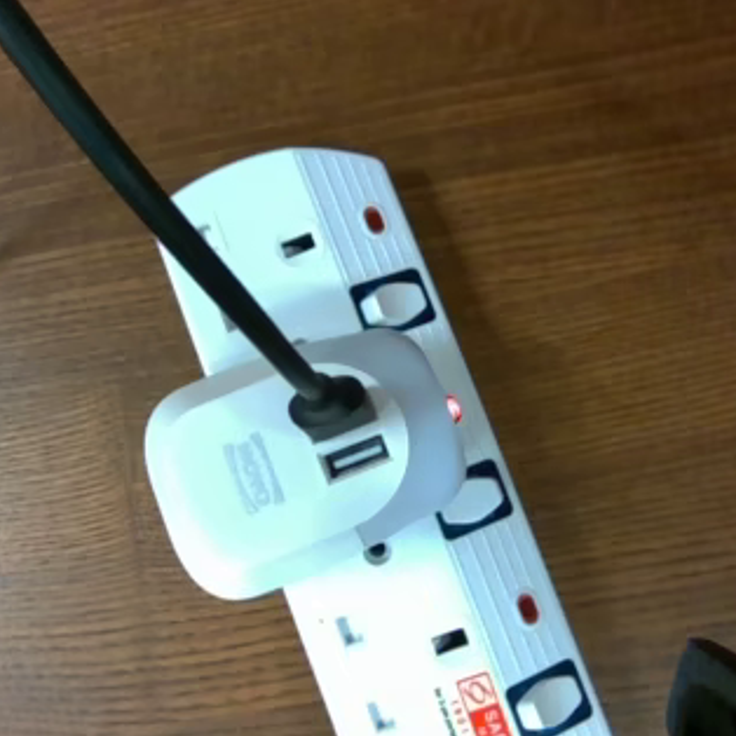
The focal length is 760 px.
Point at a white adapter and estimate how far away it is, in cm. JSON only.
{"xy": [282, 502], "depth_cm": 16.2}
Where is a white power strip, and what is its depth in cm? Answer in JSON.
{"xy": [460, 694], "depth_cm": 18.7}
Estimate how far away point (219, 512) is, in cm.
16.4
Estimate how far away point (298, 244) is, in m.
0.20
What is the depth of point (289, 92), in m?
0.23
